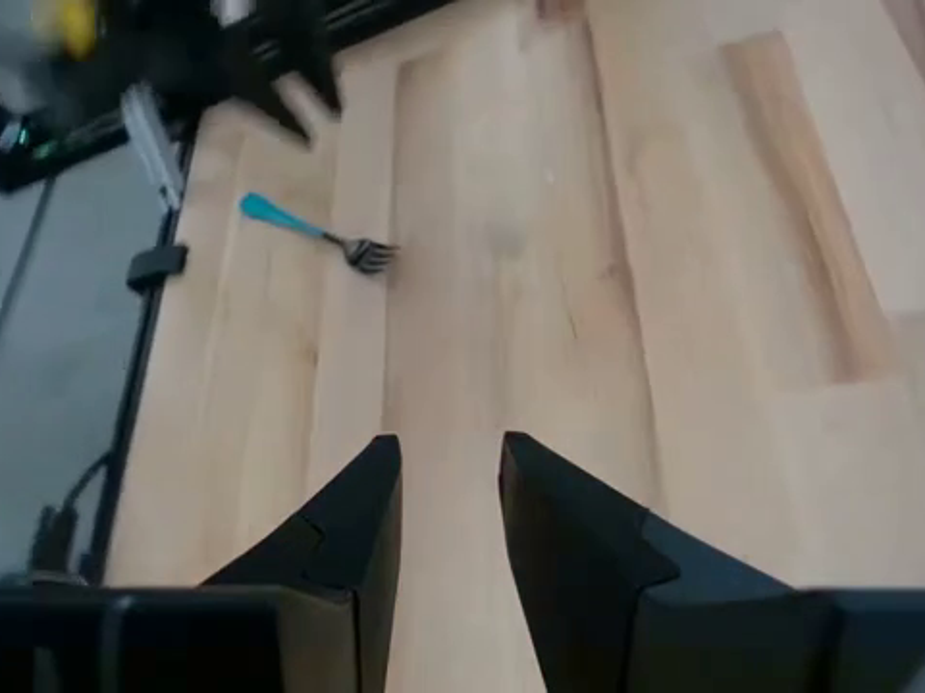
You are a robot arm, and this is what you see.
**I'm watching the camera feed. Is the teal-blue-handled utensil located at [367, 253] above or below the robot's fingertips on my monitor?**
above

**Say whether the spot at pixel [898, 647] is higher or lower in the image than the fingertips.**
lower

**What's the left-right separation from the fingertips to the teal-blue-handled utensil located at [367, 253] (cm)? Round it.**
3 centimetres left

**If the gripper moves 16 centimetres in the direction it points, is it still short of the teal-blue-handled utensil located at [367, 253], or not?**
yep

